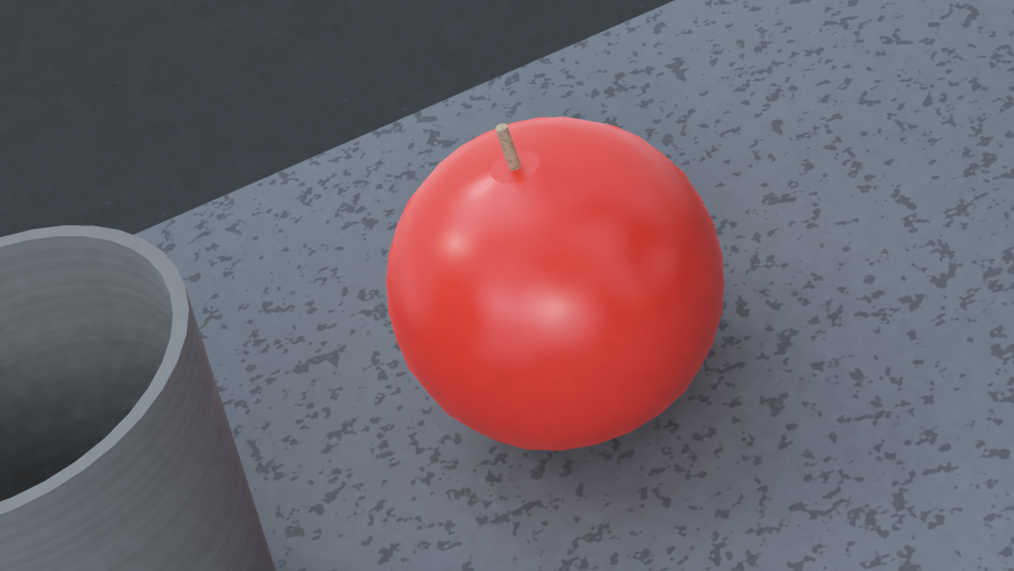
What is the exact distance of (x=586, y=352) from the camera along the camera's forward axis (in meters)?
0.402

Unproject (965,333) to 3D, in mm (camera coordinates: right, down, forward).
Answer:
(97, 10, 437)

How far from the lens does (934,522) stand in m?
0.403

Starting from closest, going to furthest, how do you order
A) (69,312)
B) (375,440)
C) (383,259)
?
(69,312) → (375,440) → (383,259)

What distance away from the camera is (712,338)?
42.4 cm

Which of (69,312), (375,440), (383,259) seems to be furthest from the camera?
(383,259)

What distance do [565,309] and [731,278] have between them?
0.263ft

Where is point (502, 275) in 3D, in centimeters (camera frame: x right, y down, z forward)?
(-0.1, -0.2, 40.1)

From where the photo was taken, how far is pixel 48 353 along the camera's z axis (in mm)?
412

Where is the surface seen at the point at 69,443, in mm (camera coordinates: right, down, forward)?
(-90, 32, 423)

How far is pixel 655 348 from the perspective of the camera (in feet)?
1.335

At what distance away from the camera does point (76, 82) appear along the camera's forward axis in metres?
2.388

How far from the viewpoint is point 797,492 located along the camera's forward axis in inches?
16.44

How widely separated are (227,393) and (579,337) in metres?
0.118

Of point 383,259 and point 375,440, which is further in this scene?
point 383,259

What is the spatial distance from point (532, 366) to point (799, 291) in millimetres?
84

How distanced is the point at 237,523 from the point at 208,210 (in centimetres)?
16.6

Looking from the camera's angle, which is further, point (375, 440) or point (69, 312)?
point (375, 440)

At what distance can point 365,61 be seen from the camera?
2.262 m

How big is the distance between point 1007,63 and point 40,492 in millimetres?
265

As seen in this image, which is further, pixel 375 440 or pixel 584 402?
pixel 375 440

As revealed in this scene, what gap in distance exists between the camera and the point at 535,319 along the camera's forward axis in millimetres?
400

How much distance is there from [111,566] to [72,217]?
6.168 ft
